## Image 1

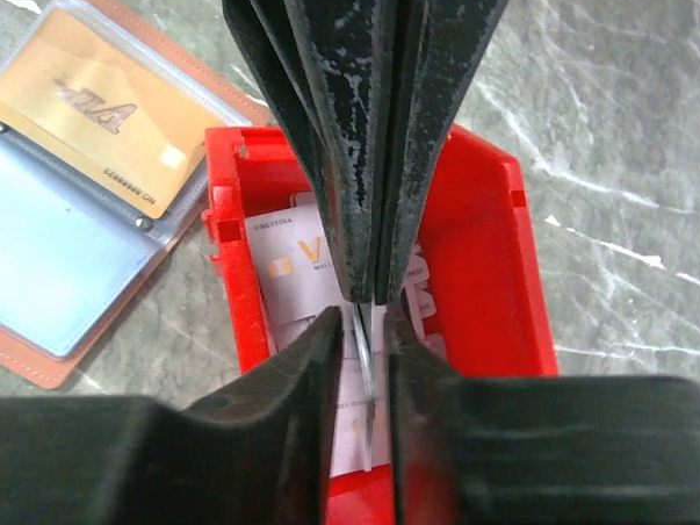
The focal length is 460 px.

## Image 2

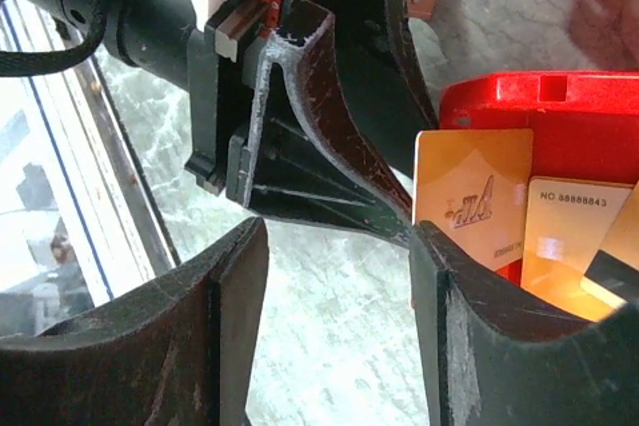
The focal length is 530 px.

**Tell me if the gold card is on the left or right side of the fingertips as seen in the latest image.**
right

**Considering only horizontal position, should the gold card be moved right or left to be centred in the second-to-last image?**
right

